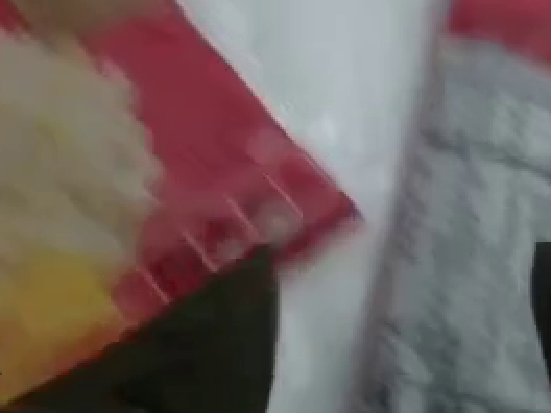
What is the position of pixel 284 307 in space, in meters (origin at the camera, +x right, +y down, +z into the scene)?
(0.002, 0.020, 0.137)

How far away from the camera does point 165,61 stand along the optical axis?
0.433 ft

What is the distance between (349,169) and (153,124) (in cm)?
4.4

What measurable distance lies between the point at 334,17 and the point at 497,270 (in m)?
0.069

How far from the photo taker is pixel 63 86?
126 millimetres

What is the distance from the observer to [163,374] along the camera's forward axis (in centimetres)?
6.6

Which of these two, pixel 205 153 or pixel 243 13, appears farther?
pixel 243 13

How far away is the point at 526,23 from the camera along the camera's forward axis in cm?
15.4

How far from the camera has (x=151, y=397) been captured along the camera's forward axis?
62 millimetres

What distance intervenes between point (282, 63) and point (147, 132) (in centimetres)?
3.9

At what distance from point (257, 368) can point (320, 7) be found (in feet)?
0.314

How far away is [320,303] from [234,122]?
4.0 centimetres

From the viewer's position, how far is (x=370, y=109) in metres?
0.152

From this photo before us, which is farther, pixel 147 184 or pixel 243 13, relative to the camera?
pixel 243 13

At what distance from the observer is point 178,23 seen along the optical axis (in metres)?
0.136

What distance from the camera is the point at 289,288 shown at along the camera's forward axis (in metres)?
0.138

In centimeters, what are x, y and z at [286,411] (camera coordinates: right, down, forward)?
(0.3, 3.9, 13.2)

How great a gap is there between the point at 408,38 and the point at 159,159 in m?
0.070

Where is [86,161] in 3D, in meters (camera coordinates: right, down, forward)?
(-0.033, -0.008, 0.124)

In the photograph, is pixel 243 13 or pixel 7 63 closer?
pixel 7 63

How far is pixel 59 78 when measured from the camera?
0.126m
